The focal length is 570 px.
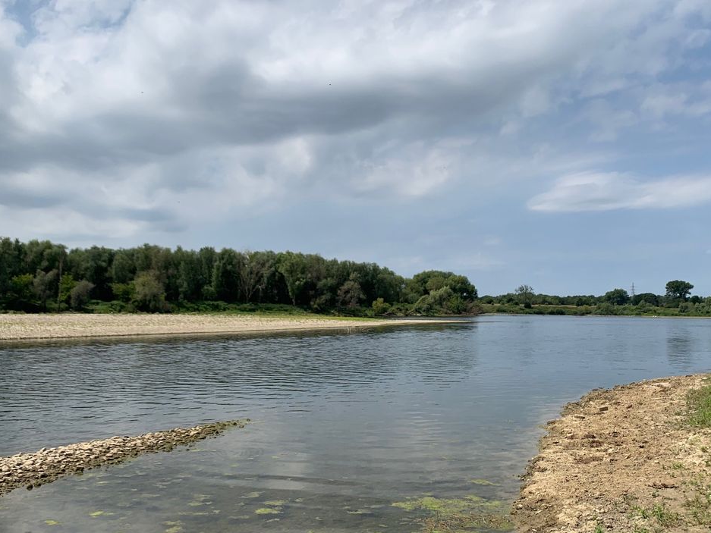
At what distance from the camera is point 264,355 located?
52137 millimetres

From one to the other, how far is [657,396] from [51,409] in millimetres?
27935

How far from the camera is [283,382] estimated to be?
118 feet

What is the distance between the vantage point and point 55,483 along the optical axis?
15413 millimetres

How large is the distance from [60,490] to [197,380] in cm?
2149

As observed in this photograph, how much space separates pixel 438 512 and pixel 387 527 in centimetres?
153

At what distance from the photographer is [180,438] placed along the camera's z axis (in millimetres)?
20469

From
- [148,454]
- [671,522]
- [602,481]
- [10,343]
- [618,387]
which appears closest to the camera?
[671,522]

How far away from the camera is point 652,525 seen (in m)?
10.5

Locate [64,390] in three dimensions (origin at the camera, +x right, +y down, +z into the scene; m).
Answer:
(-15.91, 6.79, 31.58)

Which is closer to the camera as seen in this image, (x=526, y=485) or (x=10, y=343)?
(x=526, y=485)

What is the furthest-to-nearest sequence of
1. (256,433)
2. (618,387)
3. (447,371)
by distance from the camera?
(447,371)
(618,387)
(256,433)

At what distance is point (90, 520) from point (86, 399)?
17839 mm

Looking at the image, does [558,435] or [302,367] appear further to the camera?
[302,367]

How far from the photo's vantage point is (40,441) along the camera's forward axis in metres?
20.4

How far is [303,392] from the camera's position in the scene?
3235cm

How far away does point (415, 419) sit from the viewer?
24.7m

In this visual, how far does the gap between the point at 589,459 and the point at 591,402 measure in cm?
1141

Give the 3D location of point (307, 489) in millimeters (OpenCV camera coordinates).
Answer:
(-1273, 5964, 15303)

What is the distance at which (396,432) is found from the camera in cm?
2215

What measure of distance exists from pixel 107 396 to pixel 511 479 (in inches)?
875

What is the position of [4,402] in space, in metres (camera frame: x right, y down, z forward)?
(-17.04, 6.62, 28.08)

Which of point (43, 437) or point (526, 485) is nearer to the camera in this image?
point (526, 485)
